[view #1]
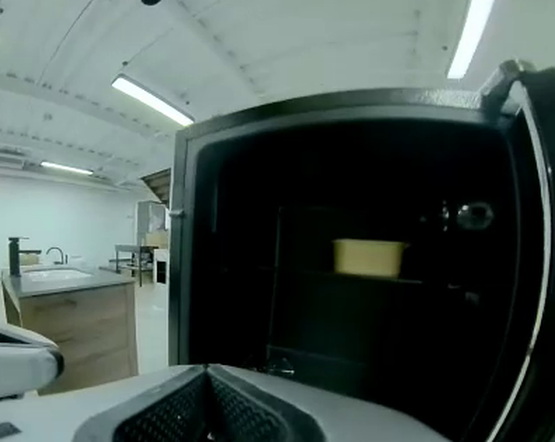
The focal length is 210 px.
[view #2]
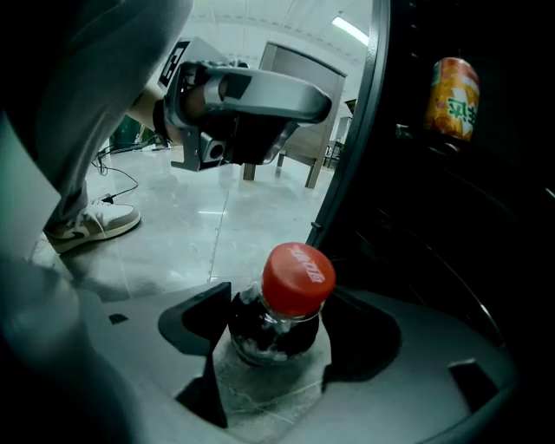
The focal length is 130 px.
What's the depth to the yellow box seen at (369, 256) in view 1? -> 0.32 metres
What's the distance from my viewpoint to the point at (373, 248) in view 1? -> 0.31 metres
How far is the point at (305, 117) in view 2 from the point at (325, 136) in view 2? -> 0.81 metres
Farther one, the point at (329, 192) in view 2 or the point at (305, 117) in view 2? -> the point at (329, 192) in view 2
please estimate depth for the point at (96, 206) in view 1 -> 4.21 metres
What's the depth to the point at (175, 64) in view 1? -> 1.93 metres
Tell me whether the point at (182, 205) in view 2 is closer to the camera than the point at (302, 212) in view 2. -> yep
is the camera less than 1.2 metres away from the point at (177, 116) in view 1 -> nope
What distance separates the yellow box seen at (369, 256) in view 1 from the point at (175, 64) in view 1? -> 2.70 metres
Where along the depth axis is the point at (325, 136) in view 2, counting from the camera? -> 0.71 metres
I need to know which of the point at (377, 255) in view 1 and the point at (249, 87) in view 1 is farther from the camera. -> the point at (249, 87) in view 1
